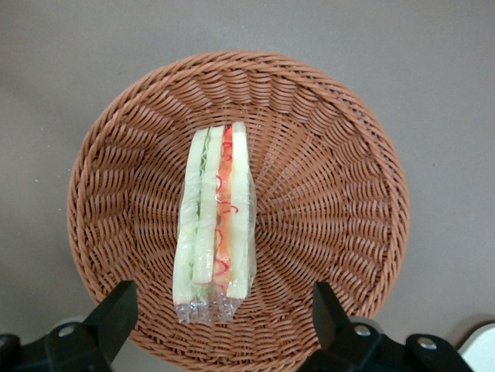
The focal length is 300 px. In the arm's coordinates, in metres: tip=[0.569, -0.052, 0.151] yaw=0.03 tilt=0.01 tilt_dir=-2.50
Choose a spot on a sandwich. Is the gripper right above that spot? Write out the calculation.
Sandwich: pixel (215, 221)
Spot straight below the gripper: (230, 264)
Offset right in the image ≈ -0.011 m
Offset up in the image ≈ 0.023 m
Image right, in the arm's axes = (cos(yaw), sin(yaw)) = (cos(0.03), sin(0.03)) = (1.000, 0.030)
Image up, in the arm's axes = (-sin(yaw), cos(yaw)) = (-0.030, 1.000)
Move = offset right × image right + offset up × image up = -0.011 × (1.000, 0.030) + 0.023 × (-0.030, 1.000) = (-0.012, 0.023) m
Goal = tip + move = (0.569, -0.052) + (-0.012, 0.023) = (0.557, -0.029) m
Length of the move = √((-0.012)² + 0.023²) = 0.026 m
Lined up (within 0.02 m)? 0.026 ≥ 0.02, so no
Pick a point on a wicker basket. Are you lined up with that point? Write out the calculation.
Wicker basket: pixel (332, 201)
Spot straight below the gripper: (230, 264)
Offset right in the image ≈ 0.094 m
Offset up in the image ≈ 0.017 m
Image right, in the arm's axes = (cos(yaw), sin(yaw)) = (cos(0.03), sin(0.03)) = (1.000, 0.030)
Image up, in the arm's axes = (-sin(yaw), cos(yaw)) = (-0.030, 1.000)
Move = offset right × image right + offset up × image up = 0.094 × (1.000, 0.030) + 0.017 × (-0.030, 1.000) = (0.093, 0.020) m
Goal = tip + move = (0.569, -0.052) + (0.093, 0.020) = (0.662, -0.032) m
Length of the move = √(0.093² + 0.020²) = 0.095 m
Lined up (within 0.02 m)? 0.095 ≥ 0.02, so no
